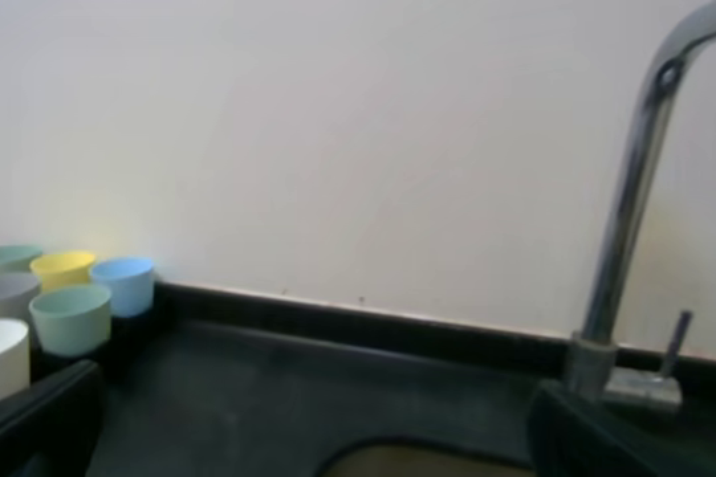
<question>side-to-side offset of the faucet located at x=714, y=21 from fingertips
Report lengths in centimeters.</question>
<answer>24.8 centimeters to the right.</answer>
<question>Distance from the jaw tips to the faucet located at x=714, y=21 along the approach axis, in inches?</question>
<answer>9.6 inches.</answer>
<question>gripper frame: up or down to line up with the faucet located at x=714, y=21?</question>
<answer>Up.</answer>
